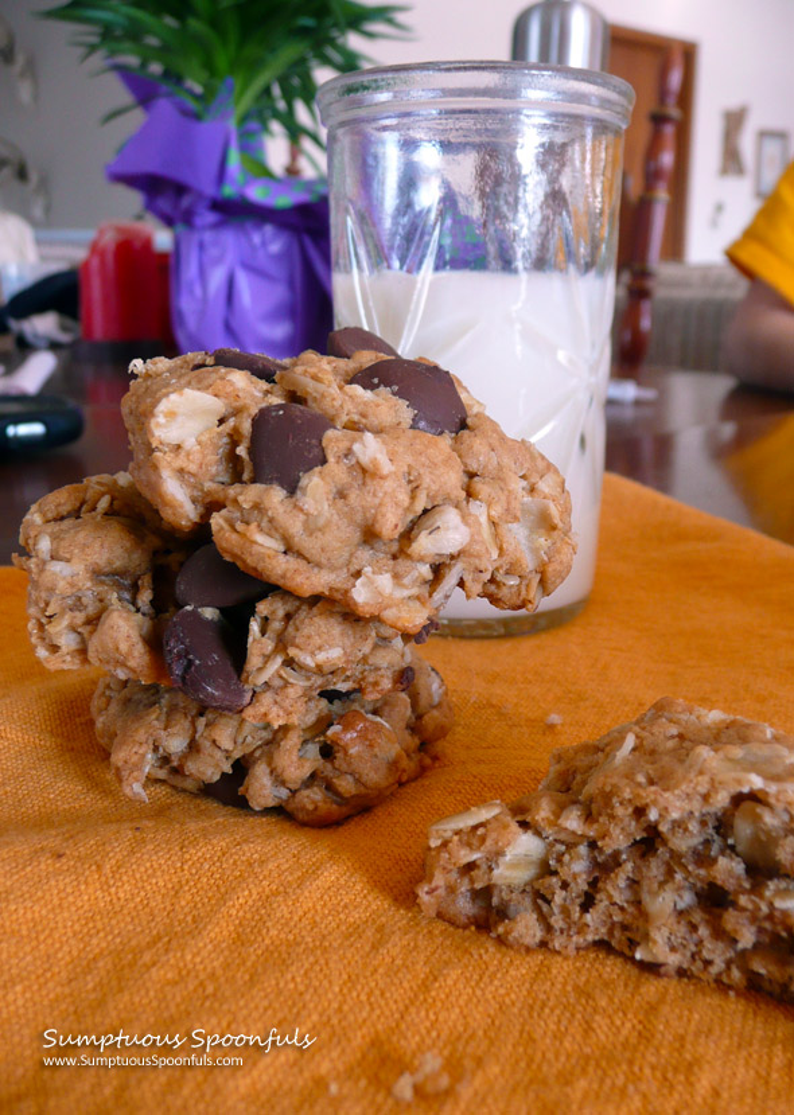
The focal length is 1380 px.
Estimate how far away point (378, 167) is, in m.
0.309
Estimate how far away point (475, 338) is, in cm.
30.8
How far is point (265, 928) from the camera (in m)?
0.210
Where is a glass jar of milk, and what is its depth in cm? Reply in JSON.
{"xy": [487, 256], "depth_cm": 30.8}
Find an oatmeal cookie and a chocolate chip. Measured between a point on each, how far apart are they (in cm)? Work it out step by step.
Oatmeal cookie: at (353, 480), depth ≈ 21.6 cm
Chocolate chip: at (419, 393), depth ≈ 23.0 cm
Offset in the image plane ≈ 1.9 cm
Depth offset = 23.0 − 21.6 = 1.4 cm
Total distance = √(offset in the image plane² + depth offset²) = √(1.9² + 1.4²) = 2.4 cm
